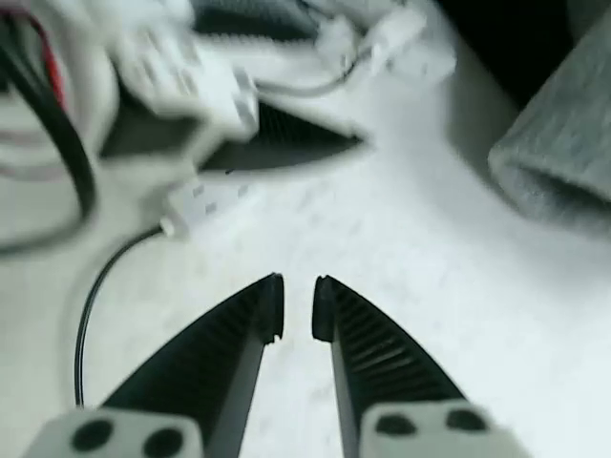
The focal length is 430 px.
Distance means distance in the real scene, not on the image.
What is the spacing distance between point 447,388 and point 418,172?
0.903 feet

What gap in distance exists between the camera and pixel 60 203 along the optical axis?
0.744ft

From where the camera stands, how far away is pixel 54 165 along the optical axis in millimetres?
232

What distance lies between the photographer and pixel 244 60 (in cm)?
31.0

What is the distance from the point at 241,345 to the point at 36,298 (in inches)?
6.23

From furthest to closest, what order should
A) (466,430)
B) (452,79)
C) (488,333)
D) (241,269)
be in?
1. (452,79)
2. (488,333)
3. (241,269)
4. (466,430)

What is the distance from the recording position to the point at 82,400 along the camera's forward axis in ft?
0.659

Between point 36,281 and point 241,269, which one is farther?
point 241,269

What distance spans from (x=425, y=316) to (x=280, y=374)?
0.371ft

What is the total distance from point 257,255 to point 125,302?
0.254 ft

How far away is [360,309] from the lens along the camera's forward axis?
0.385 feet

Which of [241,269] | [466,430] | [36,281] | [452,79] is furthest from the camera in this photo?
[452,79]

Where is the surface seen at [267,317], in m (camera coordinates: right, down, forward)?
(-0.013, 0.025, 0.123)

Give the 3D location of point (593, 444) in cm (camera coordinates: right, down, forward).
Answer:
(21.0, 16.1, 32.1)

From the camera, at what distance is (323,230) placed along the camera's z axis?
288 millimetres

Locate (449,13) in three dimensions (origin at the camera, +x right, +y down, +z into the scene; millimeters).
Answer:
(138, -219, 439)

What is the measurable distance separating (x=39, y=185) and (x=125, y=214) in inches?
1.72

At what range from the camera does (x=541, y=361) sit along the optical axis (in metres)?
0.328

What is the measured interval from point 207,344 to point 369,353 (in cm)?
3.8

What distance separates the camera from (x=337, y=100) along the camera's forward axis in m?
0.335

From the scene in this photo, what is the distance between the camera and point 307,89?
1.070 feet

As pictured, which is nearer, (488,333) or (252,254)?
(252,254)

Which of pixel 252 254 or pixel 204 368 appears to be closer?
pixel 204 368
